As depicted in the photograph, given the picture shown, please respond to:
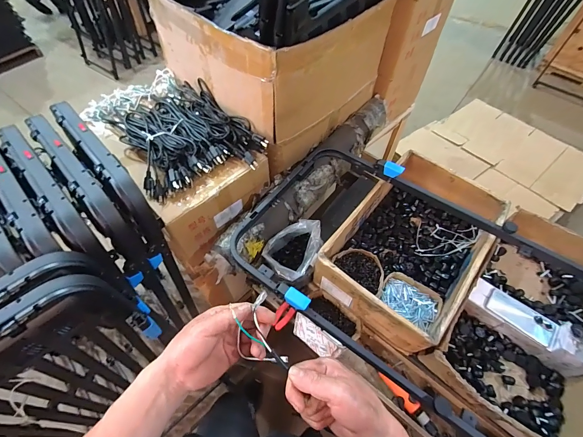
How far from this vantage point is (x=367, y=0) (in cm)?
74.1

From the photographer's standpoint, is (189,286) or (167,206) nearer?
(167,206)

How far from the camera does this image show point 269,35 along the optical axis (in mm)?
652

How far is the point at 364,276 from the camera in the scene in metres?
0.85

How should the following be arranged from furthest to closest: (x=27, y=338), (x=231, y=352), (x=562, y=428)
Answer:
(x=562, y=428), (x=27, y=338), (x=231, y=352)

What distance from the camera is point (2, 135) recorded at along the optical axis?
0.72 metres

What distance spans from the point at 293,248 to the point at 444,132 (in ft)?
6.16

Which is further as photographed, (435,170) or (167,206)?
(435,170)

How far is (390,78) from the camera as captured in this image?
1094mm

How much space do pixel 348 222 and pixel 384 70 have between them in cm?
62.5

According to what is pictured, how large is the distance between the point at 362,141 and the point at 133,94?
807 mm

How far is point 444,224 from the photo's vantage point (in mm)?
999

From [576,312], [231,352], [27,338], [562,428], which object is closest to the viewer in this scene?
[231,352]

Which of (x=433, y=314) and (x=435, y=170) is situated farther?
(x=435, y=170)

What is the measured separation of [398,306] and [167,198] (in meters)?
0.69

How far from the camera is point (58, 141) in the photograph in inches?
27.59

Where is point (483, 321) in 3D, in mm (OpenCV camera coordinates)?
(546, 294, 829)

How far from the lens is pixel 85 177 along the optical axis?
647 millimetres

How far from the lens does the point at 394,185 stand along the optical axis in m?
1.06

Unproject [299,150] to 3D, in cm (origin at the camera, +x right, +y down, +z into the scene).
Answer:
(2.6, -22.3, 96.6)

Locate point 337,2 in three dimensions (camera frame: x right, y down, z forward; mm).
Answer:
(107, -501, 677)

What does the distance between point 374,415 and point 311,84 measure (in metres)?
0.73

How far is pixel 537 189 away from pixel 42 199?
2551 mm
